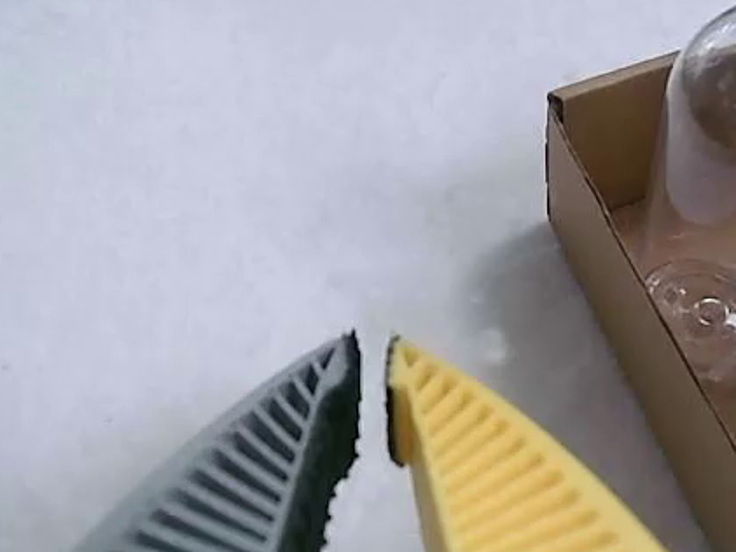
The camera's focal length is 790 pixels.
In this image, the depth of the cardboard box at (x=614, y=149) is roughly 22 centimeters.
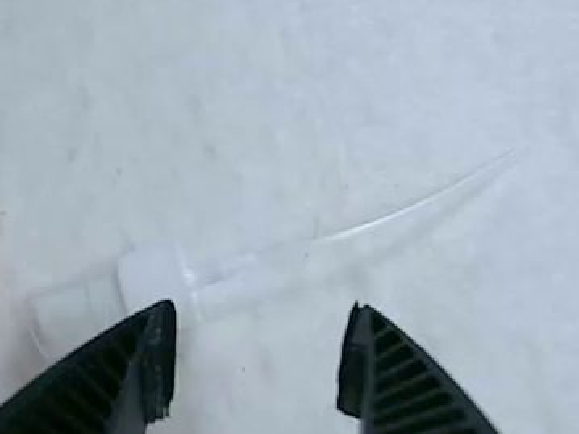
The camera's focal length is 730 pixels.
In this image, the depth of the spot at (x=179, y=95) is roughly 24 centimeters.
